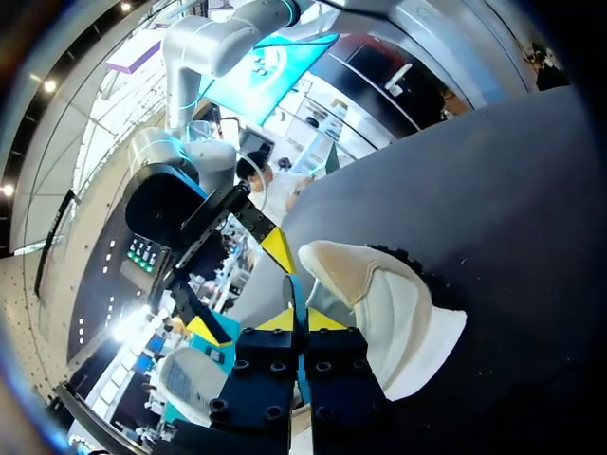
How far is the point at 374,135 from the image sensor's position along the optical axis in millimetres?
1725

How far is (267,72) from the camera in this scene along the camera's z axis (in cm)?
107.1

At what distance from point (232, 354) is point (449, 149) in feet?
2.19

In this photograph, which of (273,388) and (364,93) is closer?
(273,388)

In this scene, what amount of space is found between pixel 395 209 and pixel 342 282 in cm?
20.6

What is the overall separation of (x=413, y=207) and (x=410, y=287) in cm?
16.5

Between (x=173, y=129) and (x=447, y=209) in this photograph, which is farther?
(x=173, y=129)

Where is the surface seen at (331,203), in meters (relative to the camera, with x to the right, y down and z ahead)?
(0.076, -0.074, 0.506)

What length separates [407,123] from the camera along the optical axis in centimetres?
158.4

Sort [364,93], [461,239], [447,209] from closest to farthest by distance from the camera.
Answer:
[461,239], [447,209], [364,93]

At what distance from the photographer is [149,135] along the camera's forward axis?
23.2cm

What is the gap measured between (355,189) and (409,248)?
0.815 feet

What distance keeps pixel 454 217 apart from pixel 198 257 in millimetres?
266

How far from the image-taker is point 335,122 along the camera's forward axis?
2394 millimetres

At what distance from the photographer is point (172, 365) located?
9.3 cm

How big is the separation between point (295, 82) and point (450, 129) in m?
1.32

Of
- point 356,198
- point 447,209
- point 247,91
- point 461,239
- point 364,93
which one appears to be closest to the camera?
point 461,239

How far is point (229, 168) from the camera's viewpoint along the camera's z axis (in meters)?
0.33

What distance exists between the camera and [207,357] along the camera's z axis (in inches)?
4.82

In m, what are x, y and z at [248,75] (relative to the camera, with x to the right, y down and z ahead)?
(-0.380, -1.109, 1.059)

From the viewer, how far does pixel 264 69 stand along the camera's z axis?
1058 millimetres

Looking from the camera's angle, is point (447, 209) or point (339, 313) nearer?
point (339, 313)

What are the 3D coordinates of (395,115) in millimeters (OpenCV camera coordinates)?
(900, -1132, 1546)
